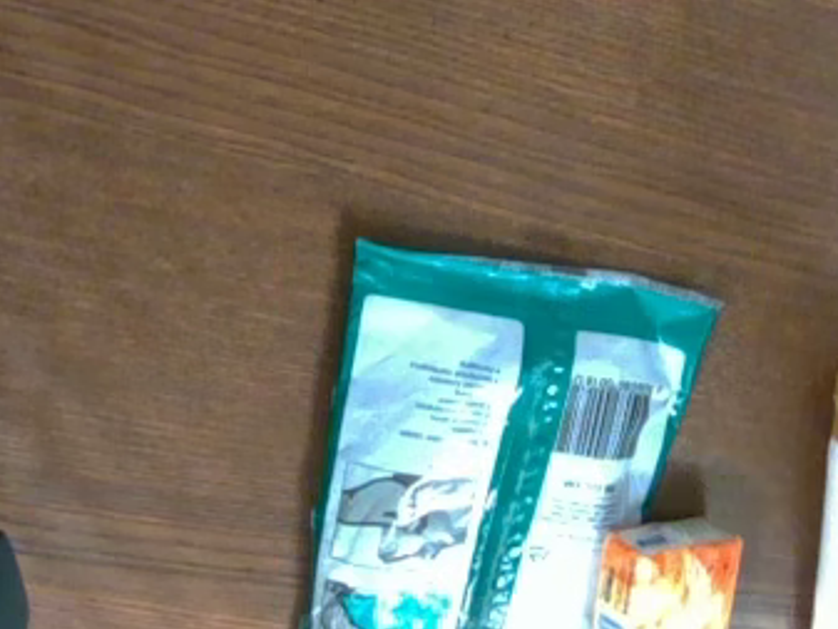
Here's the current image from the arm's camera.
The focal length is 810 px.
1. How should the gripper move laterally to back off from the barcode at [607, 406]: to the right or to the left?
left
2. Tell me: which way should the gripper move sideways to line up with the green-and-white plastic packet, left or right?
right
